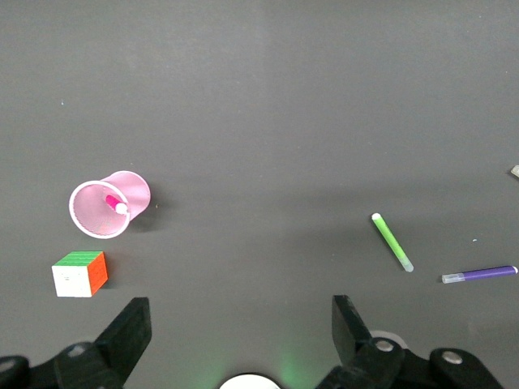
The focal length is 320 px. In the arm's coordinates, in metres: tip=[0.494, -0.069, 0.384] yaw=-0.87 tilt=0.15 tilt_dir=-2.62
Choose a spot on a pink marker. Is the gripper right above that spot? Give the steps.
Pink marker: at (117, 206)
Spot straight below the gripper: (261, 181)
Offset right in the image ~ -0.203 m
Offset up in the image ~ -0.013 m
Image right, in the arm's axes = (cos(yaw), sin(yaw)) = (cos(-0.87), sin(-0.87)) = (0.645, -0.764)
Image up, in the arm's axes = (-sin(yaw), cos(yaw)) = (0.764, 0.645)
Move = offset right * image right + offset up * image up = -0.203 * (0.645, -0.764) + (-0.013) * (0.764, 0.645) = (-0.141, 0.147) m
Goal = tip + move = (0.494, -0.069) + (-0.141, 0.147) = (0.353, 0.078) m
Length of the move = sqrt((-0.141)**2 + 0.147**2) = 0.204 m
Lined up (within 0.02 m)? 0.204 >= 0.02, so no
